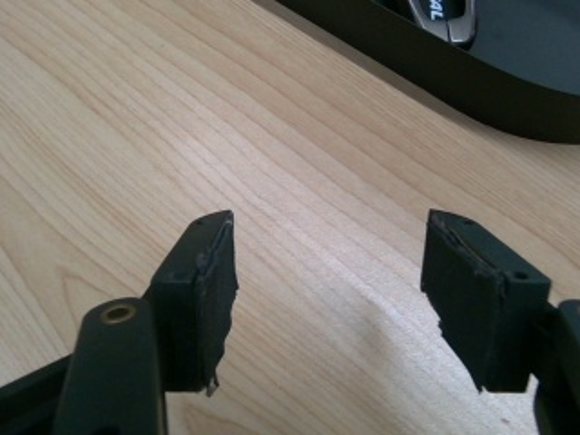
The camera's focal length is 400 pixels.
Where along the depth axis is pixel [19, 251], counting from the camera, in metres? 0.162 metres
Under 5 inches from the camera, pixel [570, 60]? no
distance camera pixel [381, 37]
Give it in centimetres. 18.0 centimetres
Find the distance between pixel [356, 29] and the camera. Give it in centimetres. 18.7 centimetres
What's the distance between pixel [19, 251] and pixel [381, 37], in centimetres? 18.2 centimetres
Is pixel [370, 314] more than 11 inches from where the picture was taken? no
